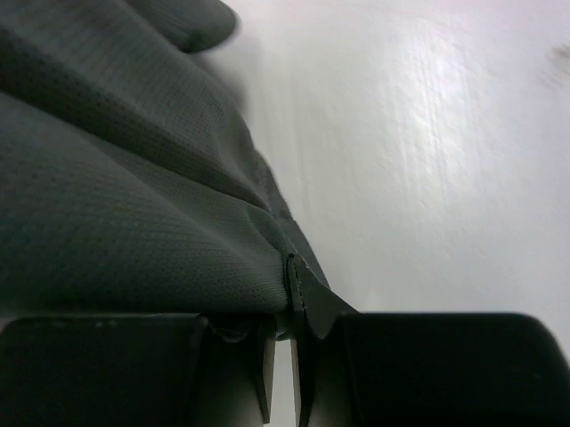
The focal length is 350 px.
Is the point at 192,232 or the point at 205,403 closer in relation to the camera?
the point at 205,403

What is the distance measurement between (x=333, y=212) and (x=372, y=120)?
0.173 ft

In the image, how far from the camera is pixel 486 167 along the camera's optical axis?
170 mm

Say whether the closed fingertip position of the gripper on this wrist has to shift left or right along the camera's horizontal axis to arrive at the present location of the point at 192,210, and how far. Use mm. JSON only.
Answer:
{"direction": "left", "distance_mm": 25}

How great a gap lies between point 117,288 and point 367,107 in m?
0.161

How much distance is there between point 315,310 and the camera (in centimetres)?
8.6

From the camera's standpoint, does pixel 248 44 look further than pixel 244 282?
Yes

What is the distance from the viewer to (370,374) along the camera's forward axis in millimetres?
34

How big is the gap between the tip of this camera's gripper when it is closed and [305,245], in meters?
0.038

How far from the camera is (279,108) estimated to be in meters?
0.197

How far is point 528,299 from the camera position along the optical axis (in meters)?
0.160

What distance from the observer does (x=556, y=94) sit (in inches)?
6.54

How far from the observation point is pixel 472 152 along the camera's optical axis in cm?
17.2

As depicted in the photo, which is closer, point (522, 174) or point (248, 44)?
point (522, 174)

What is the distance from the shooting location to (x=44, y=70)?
63 millimetres

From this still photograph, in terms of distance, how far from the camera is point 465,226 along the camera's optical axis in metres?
0.169

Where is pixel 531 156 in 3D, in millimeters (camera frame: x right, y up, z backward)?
(119, 27, -166)

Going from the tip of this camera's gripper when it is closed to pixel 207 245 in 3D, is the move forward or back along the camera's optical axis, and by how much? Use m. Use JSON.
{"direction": "back", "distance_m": 0.070}

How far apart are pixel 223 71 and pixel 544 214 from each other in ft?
0.602

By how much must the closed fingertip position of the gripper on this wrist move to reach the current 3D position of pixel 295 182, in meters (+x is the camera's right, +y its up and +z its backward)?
(0.007, 0.037, -0.042)

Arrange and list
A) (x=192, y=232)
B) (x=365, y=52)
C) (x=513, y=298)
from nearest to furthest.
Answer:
1. (x=192, y=232)
2. (x=513, y=298)
3. (x=365, y=52)

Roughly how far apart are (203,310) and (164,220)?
0.073 feet

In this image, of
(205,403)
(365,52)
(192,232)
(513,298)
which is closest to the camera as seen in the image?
(205,403)

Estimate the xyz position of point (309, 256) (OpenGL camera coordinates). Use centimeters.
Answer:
(1.4, -2.3, -18.4)

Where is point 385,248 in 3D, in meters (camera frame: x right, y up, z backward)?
(0.052, -0.018, -0.177)
